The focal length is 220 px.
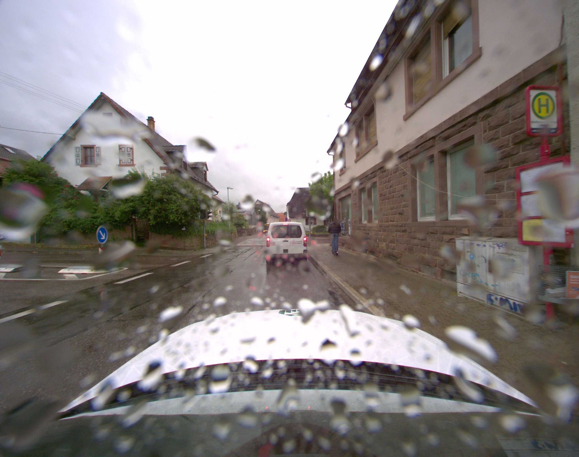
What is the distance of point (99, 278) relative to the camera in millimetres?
7869

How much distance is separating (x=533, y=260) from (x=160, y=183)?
1672cm

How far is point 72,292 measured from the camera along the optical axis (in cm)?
737

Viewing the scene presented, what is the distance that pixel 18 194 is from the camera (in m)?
13.6

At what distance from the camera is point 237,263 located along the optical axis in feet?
30.9

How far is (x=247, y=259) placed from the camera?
10.7 m

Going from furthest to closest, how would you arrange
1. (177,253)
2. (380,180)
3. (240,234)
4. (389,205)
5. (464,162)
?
(240,234) → (177,253) → (380,180) → (389,205) → (464,162)

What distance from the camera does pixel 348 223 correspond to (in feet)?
41.2

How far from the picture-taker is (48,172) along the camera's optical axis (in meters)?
15.1

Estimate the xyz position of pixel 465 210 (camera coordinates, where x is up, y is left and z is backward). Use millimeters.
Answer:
(358, -3752, -4734)

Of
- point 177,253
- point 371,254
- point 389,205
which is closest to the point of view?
point 389,205

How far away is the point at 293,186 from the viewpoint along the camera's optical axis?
1727 centimetres

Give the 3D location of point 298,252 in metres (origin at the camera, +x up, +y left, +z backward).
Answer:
(-1.04, -0.19, -8.96)

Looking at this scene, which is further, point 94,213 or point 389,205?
point 94,213

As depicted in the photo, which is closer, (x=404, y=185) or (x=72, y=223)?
(x=404, y=185)

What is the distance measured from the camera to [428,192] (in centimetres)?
588

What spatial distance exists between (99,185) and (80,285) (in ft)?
38.5

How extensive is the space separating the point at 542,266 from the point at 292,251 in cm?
693

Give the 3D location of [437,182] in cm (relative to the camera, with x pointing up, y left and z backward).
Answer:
(106, -347, -522)

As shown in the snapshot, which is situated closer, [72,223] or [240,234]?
[72,223]

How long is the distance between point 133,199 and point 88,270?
6807mm

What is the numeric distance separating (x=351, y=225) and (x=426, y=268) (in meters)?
5.87

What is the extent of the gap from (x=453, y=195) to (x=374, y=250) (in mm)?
4072
